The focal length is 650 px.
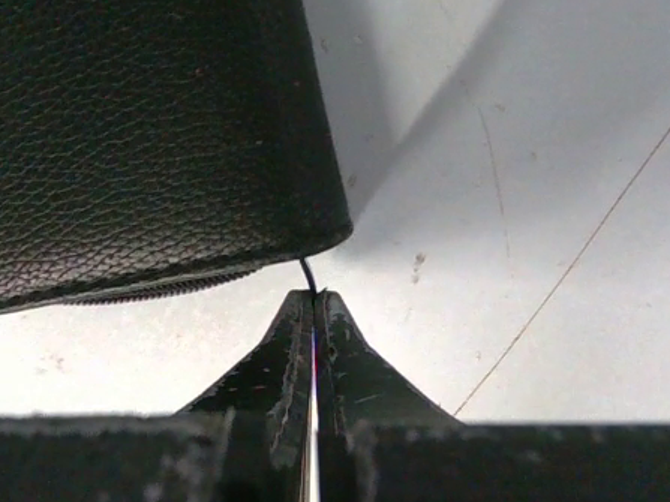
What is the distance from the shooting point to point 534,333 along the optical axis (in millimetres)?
157

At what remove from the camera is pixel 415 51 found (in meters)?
0.141

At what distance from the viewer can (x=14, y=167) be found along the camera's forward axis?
5.34 inches

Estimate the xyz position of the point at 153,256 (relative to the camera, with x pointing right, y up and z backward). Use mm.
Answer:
(-39, -1, -138)

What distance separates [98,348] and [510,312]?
0.369ft

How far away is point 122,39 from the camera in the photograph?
0.126 meters

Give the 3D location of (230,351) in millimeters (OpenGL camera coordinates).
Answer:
(-28, -27, -174)

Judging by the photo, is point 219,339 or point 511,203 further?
point 219,339

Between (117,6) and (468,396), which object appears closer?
(117,6)

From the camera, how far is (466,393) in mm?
166

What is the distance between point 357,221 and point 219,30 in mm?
55

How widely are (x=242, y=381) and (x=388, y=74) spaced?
0.268 ft

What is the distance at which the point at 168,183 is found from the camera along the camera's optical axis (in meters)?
0.133

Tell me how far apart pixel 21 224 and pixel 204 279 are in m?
0.042

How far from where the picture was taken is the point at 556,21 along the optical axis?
134mm

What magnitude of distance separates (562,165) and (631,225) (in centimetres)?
2.1

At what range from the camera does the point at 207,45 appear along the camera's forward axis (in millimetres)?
125

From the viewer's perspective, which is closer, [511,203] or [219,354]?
[511,203]

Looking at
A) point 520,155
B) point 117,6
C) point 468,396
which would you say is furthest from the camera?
point 468,396

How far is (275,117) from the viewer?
0.422 ft

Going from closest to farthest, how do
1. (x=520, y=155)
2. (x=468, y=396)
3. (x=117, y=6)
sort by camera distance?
(x=117, y=6)
(x=520, y=155)
(x=468, y=396)

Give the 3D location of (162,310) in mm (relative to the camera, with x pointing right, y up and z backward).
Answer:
(-46, -16, -173)

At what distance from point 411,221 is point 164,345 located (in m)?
0.077
